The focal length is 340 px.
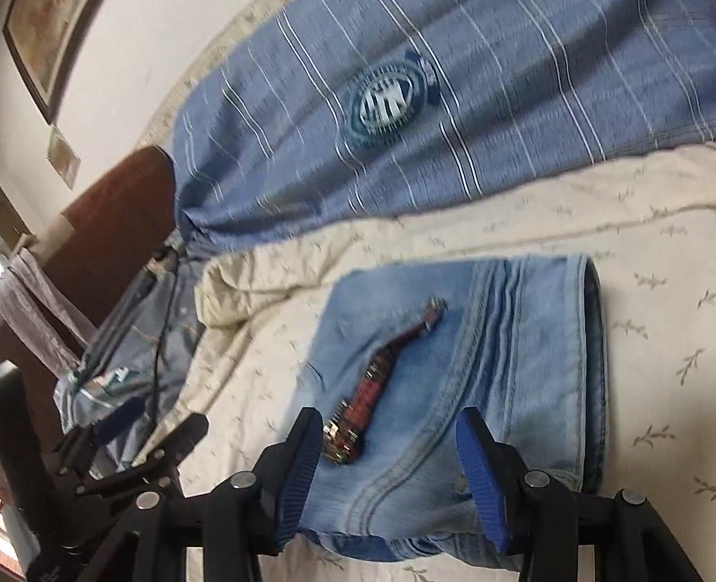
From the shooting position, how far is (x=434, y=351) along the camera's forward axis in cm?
19.6

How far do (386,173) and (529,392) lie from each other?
0.35m

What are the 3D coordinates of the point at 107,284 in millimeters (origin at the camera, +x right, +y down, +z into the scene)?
(-739, -41, 798)

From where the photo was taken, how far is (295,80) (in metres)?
0.47

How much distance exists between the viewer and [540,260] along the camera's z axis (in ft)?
0.58

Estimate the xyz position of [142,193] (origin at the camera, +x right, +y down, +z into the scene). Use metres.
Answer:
(-0.715, -0.337, 0.927)

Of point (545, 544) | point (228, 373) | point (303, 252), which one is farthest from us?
point (303, 252)

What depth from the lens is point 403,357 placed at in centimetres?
20.4

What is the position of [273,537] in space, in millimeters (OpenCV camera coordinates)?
(-21, 54, 60)

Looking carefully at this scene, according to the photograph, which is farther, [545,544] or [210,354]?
[210,354]

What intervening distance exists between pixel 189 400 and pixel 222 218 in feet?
1.08

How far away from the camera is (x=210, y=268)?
20.34 inches

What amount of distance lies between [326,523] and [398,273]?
17.7 centimetres

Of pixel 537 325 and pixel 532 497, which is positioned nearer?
pixel 532 497

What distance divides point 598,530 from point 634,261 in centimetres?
23.5

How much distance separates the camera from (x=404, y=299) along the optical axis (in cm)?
23.7

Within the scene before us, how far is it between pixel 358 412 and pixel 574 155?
35.3 cm

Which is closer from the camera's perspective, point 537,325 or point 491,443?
point 491,443

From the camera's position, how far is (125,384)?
1.484 feet

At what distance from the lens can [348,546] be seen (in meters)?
0.15

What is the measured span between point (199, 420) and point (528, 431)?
0.659ft

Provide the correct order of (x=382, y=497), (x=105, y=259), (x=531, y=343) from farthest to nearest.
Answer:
(x=105, y=259) > (x=531, y=343) > (x=382, y=497)

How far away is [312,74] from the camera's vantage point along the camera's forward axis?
17.77 inches
